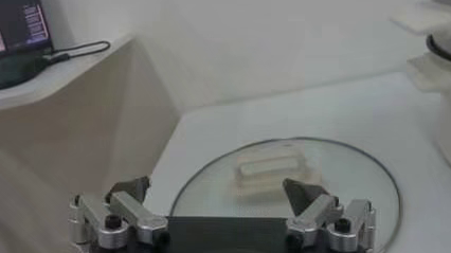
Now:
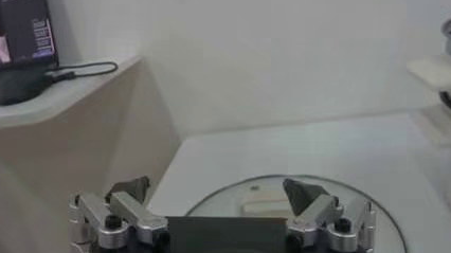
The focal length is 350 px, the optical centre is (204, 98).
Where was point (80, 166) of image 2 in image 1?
[84, 149]
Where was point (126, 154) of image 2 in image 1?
[127, 133]
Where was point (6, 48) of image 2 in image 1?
[0, 36]
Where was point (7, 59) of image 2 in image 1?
[2, 48]
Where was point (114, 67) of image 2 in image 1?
[107, 45]
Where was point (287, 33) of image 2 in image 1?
[277, 0]
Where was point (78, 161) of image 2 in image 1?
[81, 144]
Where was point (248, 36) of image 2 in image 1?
[239, 6]
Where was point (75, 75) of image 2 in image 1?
[69, 56]
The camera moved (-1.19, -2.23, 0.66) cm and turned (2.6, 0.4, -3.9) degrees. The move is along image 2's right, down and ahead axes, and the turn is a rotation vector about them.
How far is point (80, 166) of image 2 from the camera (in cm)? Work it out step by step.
Match in image 1: (84, 149)
Lens distortion: small
Without the rotation = (84, 149) rotated by (-2.6, -0.4, 3.9) degrees = (77, 157)
Parallax in y = 157 - 166 = -9 px, too small to triangulate
Depth by eye ≈ 90.5 cm
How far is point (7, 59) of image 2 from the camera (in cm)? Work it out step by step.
Match in image 1: (2, 48)
Lens distortion: small
Without the rotation = (2, 48) rotated by (-2.6, -0.4, 3.9) degrees = (3, 50)
Parallax in y = 50 - 59 = -9 px, too small to triangulate
Depth by eye ≈ 79.2 cm
